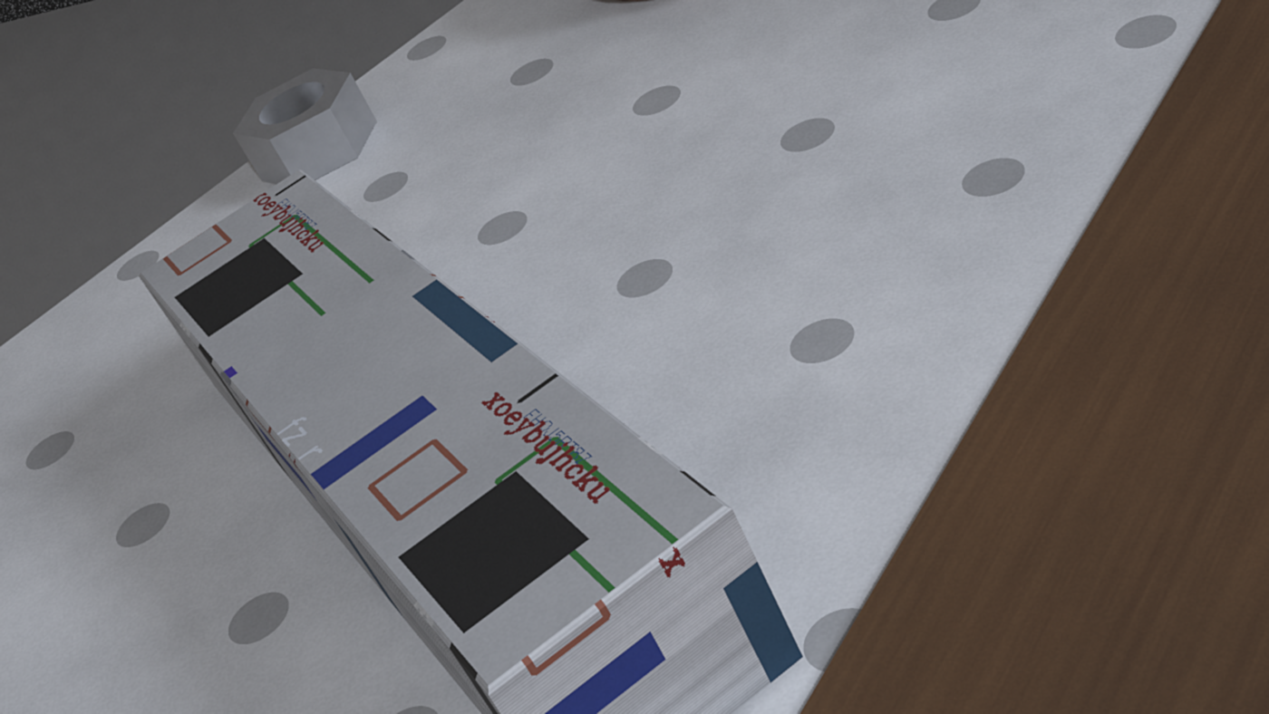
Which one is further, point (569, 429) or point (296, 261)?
point (296, 261)

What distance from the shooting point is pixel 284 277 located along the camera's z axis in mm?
352

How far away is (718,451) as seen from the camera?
12.34 inches

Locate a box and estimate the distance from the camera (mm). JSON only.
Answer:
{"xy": [472, 473], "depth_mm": 275}

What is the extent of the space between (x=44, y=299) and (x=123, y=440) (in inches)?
88.48

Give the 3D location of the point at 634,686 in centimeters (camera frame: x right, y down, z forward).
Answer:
(0.0, 4.9, 25.0)

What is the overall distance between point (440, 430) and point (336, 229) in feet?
0.29

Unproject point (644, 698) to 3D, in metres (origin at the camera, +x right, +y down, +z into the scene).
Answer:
(0.002, 0.051, 0.252)

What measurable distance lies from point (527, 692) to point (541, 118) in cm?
23.4

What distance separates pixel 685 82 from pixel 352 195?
0.10 meters

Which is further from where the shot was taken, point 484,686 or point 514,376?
point 514,376

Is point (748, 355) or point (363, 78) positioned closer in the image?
point (748, 355)

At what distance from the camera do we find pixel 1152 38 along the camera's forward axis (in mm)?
365

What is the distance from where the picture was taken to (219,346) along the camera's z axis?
1.114 feet

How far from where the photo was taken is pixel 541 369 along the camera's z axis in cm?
29.1

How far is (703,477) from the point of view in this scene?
0.31 meters

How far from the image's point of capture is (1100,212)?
0.32 metres

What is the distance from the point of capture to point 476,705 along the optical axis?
0.923 ft
